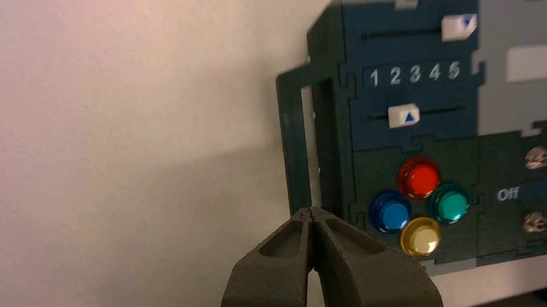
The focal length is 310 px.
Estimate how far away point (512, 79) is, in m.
0.221
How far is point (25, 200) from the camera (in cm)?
26.0
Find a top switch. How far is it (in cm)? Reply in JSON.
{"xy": [459, 24], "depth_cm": 20.6}
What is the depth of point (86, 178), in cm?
26.4
